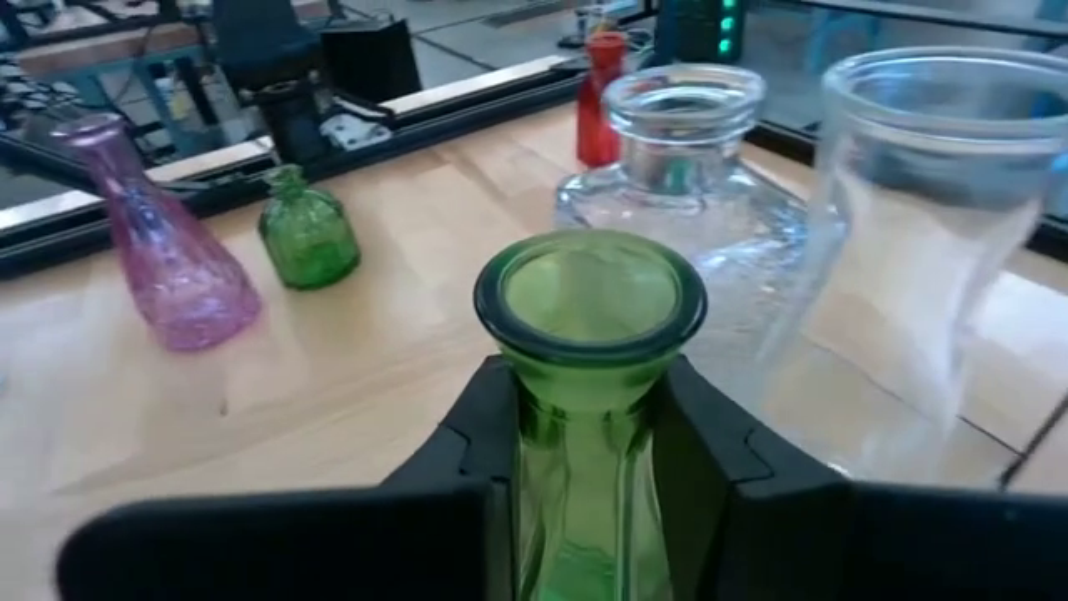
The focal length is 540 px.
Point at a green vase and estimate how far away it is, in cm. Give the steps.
Pixel: (306, 231)
Edge pixels: (279, 170), (328, 285)
Size in pixels = sqrt((328 - 279)^2 + (285 - 170)^2) = 125 px
Real size ≈ 8.9 cm
Depth = focal length * real size / size in pixels = 540 * 8.9 / 125 = 38.4 cm
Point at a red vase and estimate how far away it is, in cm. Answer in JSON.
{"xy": [606, 44], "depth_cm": 45.3}
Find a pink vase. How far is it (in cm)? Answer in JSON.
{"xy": [194, 292], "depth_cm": 34.8}
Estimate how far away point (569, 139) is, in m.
0.564
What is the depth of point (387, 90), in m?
2.620
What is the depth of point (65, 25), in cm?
143.5
